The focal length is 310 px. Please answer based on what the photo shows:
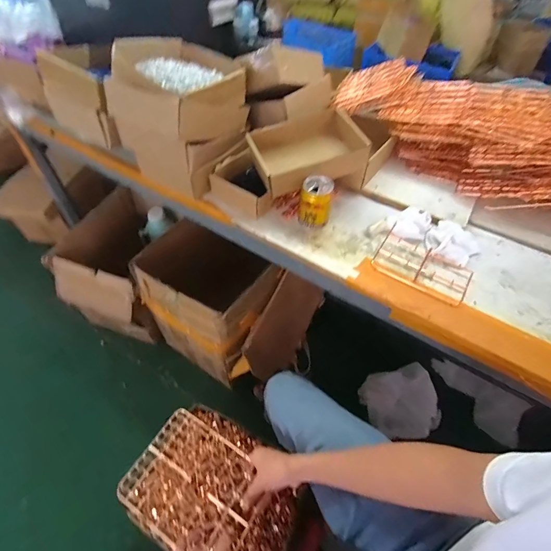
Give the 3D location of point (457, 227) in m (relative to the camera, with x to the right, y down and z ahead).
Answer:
(0.357, -0.095, 0.615)

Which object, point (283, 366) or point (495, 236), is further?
point (283, 366)

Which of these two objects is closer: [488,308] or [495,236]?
[488,308]

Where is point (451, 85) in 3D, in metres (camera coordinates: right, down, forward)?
(0.411, -0.445, 0.732)

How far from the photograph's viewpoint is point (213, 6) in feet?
2.37

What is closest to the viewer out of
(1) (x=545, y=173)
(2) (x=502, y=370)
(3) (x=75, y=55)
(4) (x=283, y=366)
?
(2) (x=502, y=370)

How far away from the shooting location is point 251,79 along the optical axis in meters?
0.66

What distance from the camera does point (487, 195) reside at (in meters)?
0.65

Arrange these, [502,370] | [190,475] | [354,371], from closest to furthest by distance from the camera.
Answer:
[502,370], [190,475], [354,371]

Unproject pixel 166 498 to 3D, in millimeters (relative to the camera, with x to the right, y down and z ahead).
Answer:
(-187, 382, 536)

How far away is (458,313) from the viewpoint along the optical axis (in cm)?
53.0

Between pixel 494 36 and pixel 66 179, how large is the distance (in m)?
2.50

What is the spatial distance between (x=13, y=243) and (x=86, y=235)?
0.77 metres

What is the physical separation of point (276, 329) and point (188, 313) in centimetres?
28.0

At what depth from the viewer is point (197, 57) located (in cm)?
68.2

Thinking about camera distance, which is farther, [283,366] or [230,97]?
[283,366]

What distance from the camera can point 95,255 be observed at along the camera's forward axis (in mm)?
1216

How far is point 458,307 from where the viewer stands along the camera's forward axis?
0.54 metres

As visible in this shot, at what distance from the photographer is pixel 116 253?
1.28 m

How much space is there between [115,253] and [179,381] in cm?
58.1

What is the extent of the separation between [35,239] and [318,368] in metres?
1.35

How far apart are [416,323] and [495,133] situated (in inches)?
15.78

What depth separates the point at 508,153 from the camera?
0.62 meters
